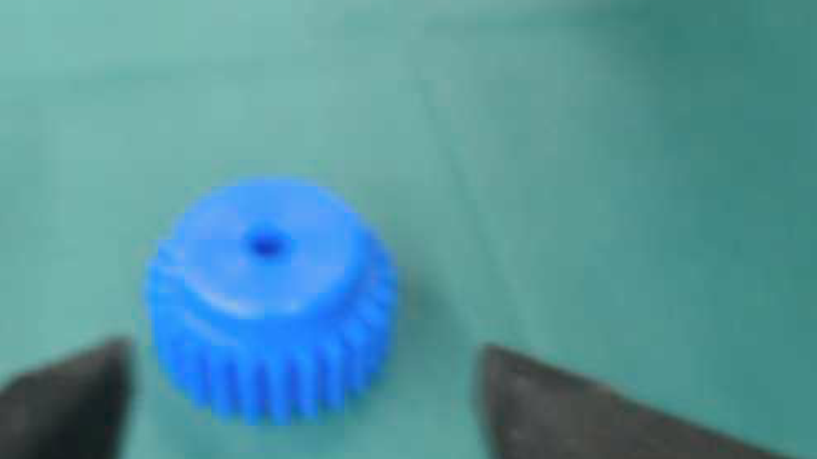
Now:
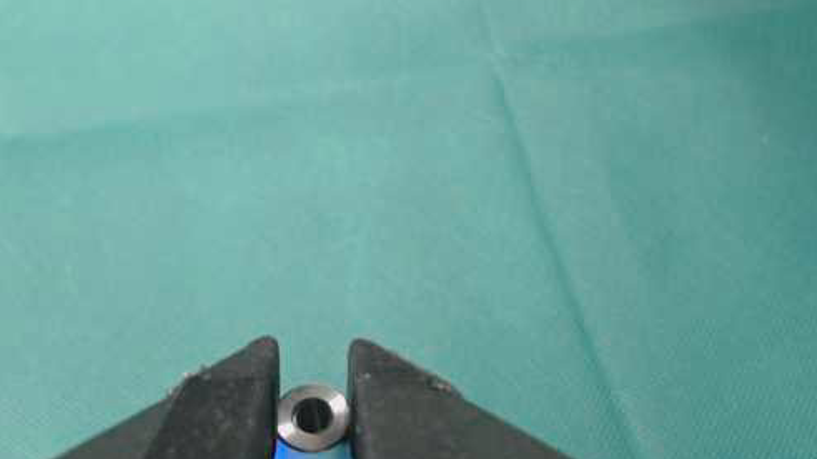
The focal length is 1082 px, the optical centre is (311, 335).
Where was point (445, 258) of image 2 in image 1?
[368, 138]
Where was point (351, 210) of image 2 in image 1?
[305, 110]
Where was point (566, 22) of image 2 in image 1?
[460, 4]
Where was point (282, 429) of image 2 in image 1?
moved
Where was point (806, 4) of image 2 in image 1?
out of view
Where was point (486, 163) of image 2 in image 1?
[400, 85]
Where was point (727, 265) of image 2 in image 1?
[561, 142]
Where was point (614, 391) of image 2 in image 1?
[479, 211]
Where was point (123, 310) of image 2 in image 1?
[146, 166]
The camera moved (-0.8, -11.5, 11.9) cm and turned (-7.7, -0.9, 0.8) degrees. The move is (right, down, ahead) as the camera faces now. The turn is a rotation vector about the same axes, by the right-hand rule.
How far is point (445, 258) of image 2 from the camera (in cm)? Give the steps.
In image 1: (368, 138)
Lens distortion: small
Corrected for the turn = (368, 138) rotated by (7.7, 0.9, -0.8) degrees = (383, -18)
Disparity in y = -18 - 258 = -276 px
Pixels from centre = -18 - 335 = -353 px
Depth = (focal length · move down - pixels from centre · move ahead) / disparity = (1082 · (-11.5) - (-353) · 11.9) / (-276) = (-12443 - (-4200.7)) / (-276) = -8242.3 / (-276) = 29.9 cm
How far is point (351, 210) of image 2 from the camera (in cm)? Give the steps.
In image 1: (305, 110)
Lens distortion: small
Corrected for the turn = (305, 110) rotated by (7.7, 0.9, -0.8) degrees = (318, -47)
Disparity in y = -47 - 210 = -257 px
Pixels from centre = -47 - 335 = -382 px
Depth = (focal length · move down - pixels from centre · move ahead) / disparity = (1082 · (-11.5) - (-382) · 11.9) / (-257) = (-12443 - (-4545.8)) / (-257) = -7897.2 / (-257) = 30.7 cm
